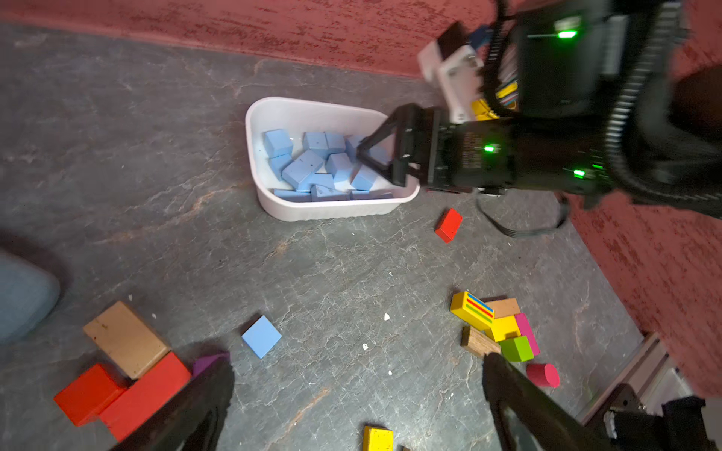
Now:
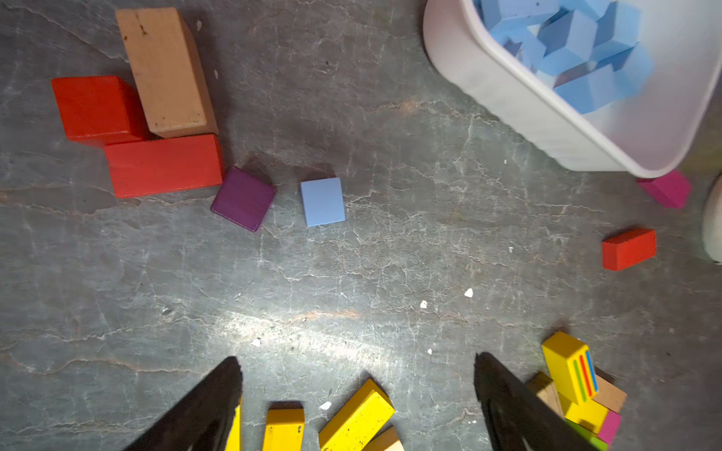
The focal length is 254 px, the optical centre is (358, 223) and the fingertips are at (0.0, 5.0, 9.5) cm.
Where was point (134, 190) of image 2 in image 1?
[132, 428]
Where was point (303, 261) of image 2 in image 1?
[271, 384]
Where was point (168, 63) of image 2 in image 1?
[128, 332]
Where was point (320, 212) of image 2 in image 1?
[264, 343]
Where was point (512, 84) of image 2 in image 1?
[321, 208]
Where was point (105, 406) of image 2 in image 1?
out of view
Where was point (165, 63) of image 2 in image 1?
[126, 333]
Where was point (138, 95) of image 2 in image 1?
[115, 363]
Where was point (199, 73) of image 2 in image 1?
[145, 322]
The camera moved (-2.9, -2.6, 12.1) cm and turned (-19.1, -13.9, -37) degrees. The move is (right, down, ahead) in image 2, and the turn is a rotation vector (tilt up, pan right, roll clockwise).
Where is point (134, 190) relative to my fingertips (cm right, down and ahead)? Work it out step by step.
Match in image 1: (132, 428)
Lens distortion: small
Corrected for the turn = (132, 428) rotated by (19.1, 13.9, 37) degrees = (204, 189)
Disparity in x = 204 - 134 = 70 px
Pixels from centre = 204 - 358 = -154 px
Depth = (focal length * move right - pixels from centre * move ahead) / disparity = (254 * (-2.9) - (-154) * 12.1) / 70 = (-736.6 - (-1863.4)) / 70 = 1126.8 / 70 = 16.1 cm
Right of the camera = (x - centre x) * depth / focal length = (134 - 358) * 16.1 / 254 = -14.2 cm
Down from the camera = (y - centre y) * depth / focal length = (190 - 223) * 16.1 / 254 = -2.1 cm
From the fingertips = (right, down, depth) - fingertips = (-14.2, -2.1, 16.1) - (0.0, 5.0, 9.5) = (-14.2, -7.1, 6.6) cm
If I closed now, would that point be between the fingertips? no
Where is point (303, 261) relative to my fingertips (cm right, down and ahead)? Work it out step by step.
Match in image 1: (271, 384)
Lens distortion: small, but non-square pixels can throw off triangulation
Depth ~ 19.8 cm
Right of the camera ~ -4.3 cm
Down from the camera ~ 2.8 cm
From the fingertips = (right, down, depth) - fingertips = (-4.3, 2.8, 19.8) - (0.0, 5.0, 9.5) = (-4.3, -2.2, 10.3) cm
If I closed now, would that point be between the fingertips? no
